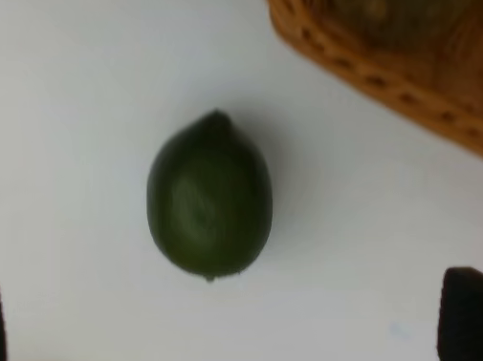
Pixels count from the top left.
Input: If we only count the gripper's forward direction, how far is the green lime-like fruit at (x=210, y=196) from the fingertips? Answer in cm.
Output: About 10.2 centimetres along the axis.
